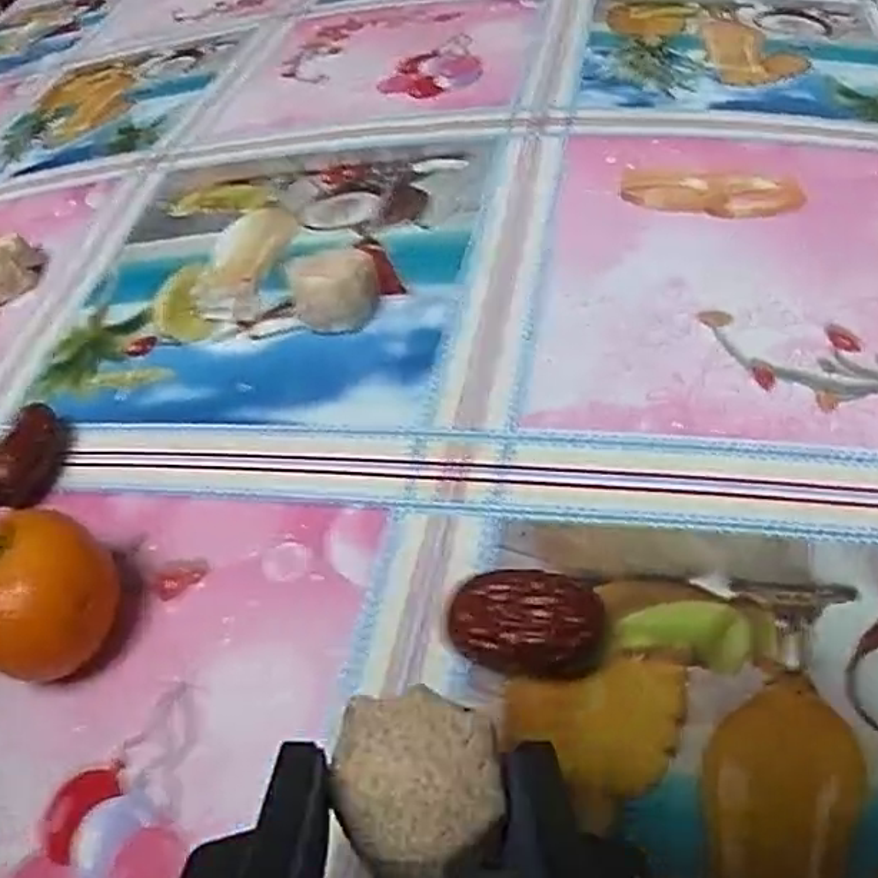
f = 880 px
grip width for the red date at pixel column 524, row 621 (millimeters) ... 18
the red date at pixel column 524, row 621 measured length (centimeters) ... 2.8
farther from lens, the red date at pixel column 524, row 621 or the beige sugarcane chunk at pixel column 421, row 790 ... red date
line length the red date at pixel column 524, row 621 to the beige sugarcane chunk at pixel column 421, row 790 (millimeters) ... 45
